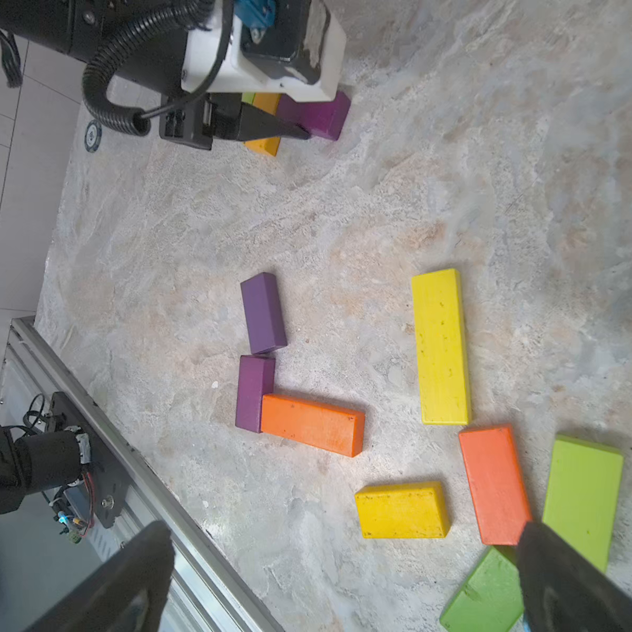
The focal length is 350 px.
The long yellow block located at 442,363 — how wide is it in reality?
3.0 centimeters.
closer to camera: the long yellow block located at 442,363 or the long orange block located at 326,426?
The long yellow block.
